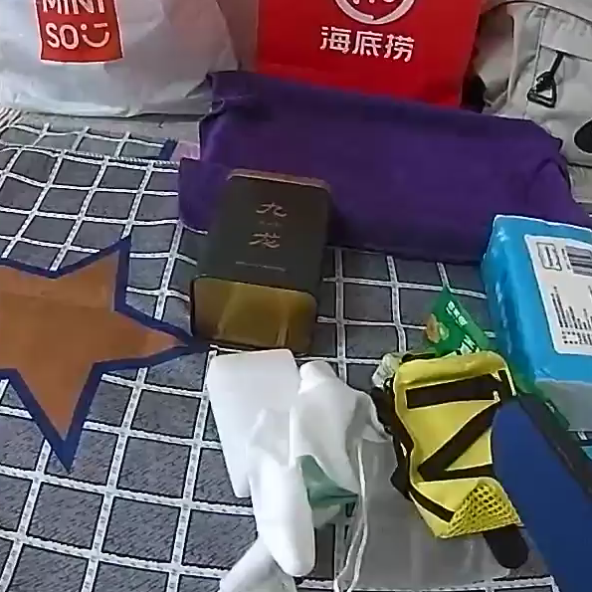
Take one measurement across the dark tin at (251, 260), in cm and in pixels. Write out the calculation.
Actual span ≈ 7.6 cm
Edges: (202, 253), (323, 272)
Span in pixels = √((323 - 202)² + (272 - 253)²) = 122 px
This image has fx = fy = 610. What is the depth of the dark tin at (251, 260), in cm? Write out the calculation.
Distance = focal length · actual span / span in pixels = 610 · 7.6 / 122 = 38.0 cm
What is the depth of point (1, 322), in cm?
40.0
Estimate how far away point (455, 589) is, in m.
0.27
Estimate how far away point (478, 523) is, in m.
0.27
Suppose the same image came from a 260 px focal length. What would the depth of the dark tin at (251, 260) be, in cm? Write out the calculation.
Distance = focal length · actual span / span in pixels = 260 · 7.6 / 122 = 16.2 cm
